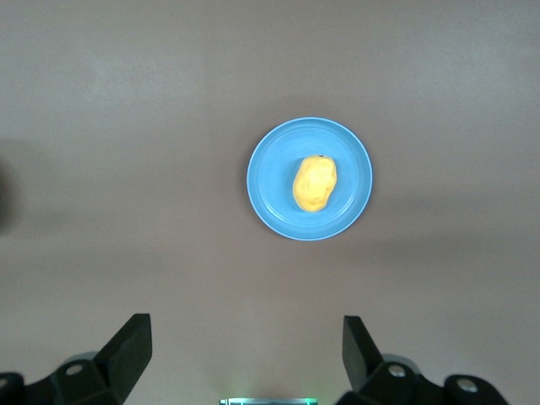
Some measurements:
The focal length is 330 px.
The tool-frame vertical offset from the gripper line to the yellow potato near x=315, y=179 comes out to 58 millimeters up.
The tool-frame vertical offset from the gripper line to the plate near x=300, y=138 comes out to 121 millimeters up.
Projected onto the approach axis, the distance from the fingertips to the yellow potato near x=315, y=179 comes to 332 millimeters.
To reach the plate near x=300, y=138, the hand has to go right.
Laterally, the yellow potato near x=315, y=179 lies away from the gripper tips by 79 millimeters right.
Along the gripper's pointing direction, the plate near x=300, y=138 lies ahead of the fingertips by 371 millimeters.
